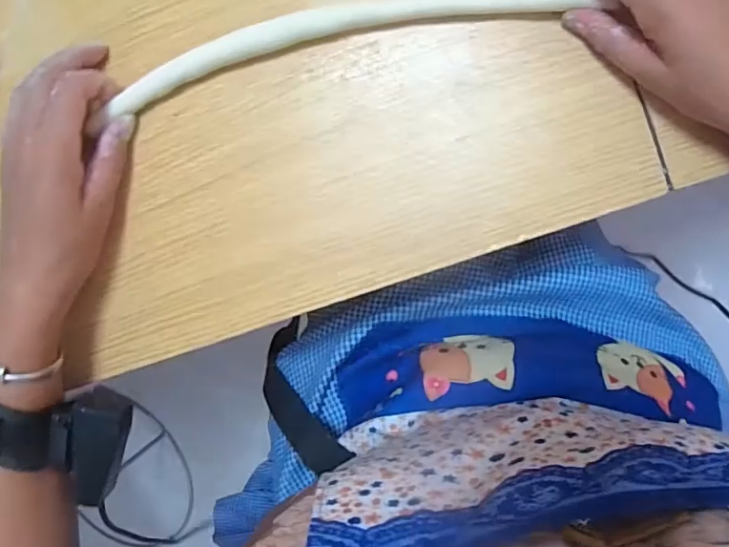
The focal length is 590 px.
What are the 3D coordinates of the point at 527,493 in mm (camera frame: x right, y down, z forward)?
(60, 84, 206)

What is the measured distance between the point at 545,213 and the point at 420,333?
156 mm

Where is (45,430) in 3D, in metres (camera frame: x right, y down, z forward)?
(-0.184, 0.088, 0.291)

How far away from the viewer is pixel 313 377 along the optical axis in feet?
1.365

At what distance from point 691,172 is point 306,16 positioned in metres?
0.224

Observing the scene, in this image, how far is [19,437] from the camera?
0.280 m

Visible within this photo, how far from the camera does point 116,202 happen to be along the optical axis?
318mm

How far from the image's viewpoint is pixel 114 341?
0.336 meters

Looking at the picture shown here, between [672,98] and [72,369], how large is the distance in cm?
37.8

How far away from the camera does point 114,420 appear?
30.6cm

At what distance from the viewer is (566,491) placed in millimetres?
200

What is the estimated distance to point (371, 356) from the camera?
0.417m

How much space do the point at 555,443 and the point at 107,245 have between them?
0.883ft

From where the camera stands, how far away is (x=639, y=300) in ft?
1.459

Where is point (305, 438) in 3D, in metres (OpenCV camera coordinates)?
(-0.043, 0.114, 0.396)

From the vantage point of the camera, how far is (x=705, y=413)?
1.198 feet
